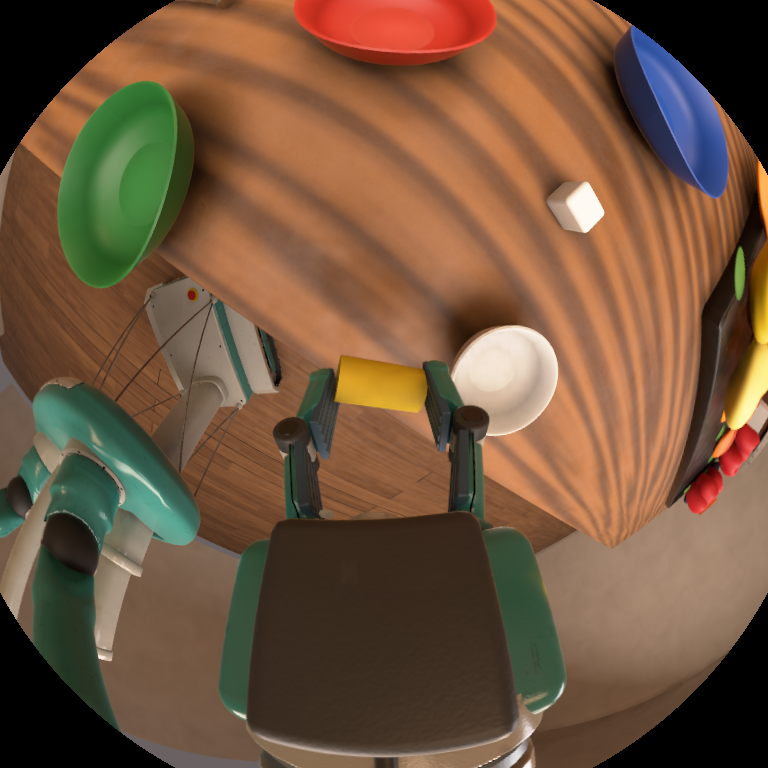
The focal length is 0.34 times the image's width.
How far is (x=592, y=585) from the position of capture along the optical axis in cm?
203.1

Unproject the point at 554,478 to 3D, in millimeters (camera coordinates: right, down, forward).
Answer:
(266, 148, 334)

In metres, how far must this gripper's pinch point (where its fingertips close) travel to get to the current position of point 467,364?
0.09

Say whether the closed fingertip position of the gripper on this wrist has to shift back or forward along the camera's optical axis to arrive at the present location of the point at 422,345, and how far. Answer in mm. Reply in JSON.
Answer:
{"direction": "forward", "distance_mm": 66}

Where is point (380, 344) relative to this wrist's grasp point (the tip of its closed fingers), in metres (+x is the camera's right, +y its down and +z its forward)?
(-0.001, -0.037, 0.064)

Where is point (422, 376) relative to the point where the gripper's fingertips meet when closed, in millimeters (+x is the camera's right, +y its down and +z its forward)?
(22, -11, -4)

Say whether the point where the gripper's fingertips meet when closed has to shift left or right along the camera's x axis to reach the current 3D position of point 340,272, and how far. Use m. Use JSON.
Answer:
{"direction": "left", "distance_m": 0.028}

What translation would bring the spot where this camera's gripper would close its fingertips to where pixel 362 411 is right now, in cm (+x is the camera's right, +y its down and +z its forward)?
(-9.9, 12.3, 109.9)

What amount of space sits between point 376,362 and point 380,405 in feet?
0.07

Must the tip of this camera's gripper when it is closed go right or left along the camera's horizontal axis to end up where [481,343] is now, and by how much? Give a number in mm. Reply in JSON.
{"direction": "right", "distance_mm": 75}

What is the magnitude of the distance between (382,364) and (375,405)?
21 millimetres

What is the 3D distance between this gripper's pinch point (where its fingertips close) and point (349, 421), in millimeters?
1158

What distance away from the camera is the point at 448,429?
109 mm

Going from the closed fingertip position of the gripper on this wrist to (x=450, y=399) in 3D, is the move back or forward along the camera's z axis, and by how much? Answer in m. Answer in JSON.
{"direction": "back", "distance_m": 0.026}

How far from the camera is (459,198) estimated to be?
0.459ft

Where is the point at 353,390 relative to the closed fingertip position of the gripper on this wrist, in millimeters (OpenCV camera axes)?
(-12, -4, -14)

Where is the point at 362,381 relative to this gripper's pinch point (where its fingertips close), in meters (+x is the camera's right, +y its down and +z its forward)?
(-0.008, -0.008, -0.014)

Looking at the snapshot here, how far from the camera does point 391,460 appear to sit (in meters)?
1.45

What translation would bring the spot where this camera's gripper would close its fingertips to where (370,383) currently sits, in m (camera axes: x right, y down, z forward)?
(-0.004, -0.007, -0.013)

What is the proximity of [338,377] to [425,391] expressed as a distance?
1.71 inches
